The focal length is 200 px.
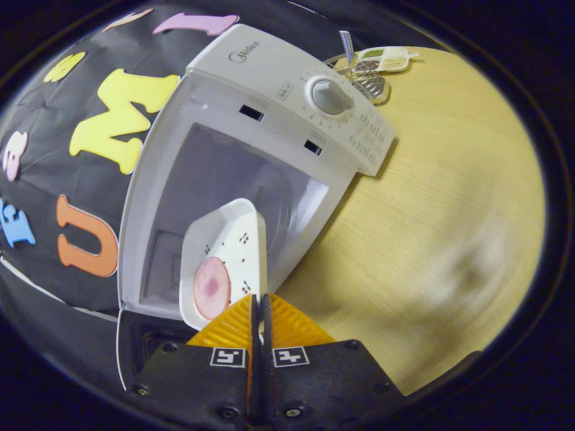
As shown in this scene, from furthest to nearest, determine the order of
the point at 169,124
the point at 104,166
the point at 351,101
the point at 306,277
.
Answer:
1. the point at 104,166
2. the point at 306,277
3. the point at 351,101
4. the point at 169,124

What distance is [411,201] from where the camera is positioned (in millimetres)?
189

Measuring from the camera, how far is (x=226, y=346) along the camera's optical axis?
6.9 cm

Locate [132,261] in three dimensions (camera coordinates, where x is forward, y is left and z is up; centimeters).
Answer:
(15.3, 17.0, -5.8)

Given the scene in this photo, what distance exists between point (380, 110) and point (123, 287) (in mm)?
489

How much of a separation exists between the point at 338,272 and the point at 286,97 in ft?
0.763

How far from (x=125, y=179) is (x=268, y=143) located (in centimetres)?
50.6

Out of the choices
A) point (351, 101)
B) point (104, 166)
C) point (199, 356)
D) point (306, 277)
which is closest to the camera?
point (199, 356)

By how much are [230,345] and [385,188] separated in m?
0.243

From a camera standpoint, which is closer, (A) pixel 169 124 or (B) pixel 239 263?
(A) pixel 169 124

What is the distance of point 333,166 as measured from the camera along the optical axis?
0.735 feet

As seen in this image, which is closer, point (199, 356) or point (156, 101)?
point (199, 356)

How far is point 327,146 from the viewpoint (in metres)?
0.195

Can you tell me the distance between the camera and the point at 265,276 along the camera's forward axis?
14.3 cm

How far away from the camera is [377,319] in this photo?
0.550ft

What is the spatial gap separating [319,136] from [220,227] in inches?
6.32

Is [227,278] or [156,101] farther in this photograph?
[156,101]

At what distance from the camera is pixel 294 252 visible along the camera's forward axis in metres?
0.265

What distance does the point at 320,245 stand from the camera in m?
0.281

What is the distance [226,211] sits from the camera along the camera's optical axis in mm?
191

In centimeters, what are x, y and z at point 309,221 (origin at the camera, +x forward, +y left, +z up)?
(24.7, -2.9, -0.9)

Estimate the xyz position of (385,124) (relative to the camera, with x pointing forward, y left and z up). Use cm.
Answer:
(19.0, -12.8, 12.6)

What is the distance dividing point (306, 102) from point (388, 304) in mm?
243
